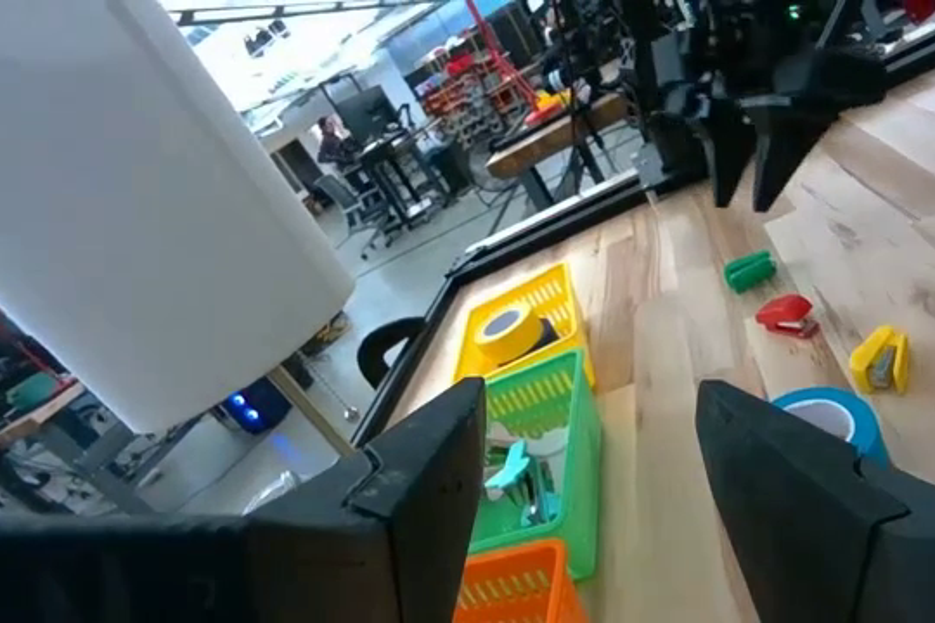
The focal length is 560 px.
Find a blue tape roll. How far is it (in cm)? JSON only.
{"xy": [830, 407], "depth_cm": 28.1}
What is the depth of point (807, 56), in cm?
33.7
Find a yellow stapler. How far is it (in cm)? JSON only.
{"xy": [880, 357], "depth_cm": 30.5}
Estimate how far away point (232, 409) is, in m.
3.42
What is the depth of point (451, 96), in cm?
405.8
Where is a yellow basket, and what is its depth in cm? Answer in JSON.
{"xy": [544, 291], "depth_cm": 55.2}
